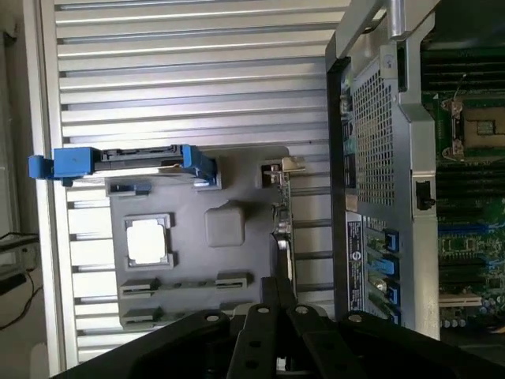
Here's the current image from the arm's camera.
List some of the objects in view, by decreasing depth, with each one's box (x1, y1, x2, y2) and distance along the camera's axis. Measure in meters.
- green motherboard: [423, 50, 505, 330]; 0.354 m
- metal desktop computer case: [326, 2, 440, 338]; 0.251 m

